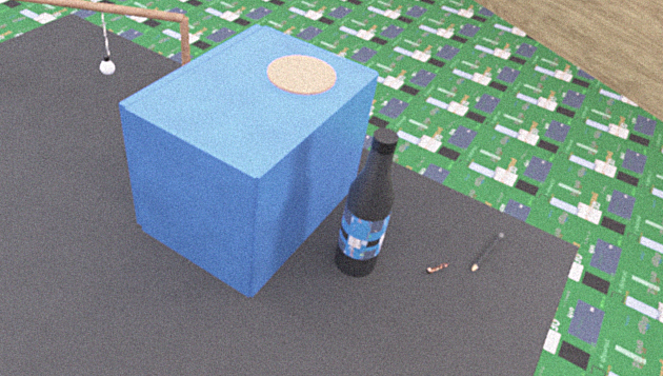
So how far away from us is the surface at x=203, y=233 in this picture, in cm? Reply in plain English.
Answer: The surface at x=203, y=233 is at a depth of 71.5 centimeters.
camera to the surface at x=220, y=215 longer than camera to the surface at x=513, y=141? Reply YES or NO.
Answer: NO.
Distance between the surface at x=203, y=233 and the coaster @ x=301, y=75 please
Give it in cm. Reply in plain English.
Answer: Straight-line distance, the surface at x=203, y=233 to the coaster @ x=301, y=75: 24.8 centimeters.
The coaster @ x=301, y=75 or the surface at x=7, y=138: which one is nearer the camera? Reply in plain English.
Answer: Checking the coaster @ x=301, y=75 against the surface at x=7, y=138, the one with less depth is the coaster @ x=301, y=75.
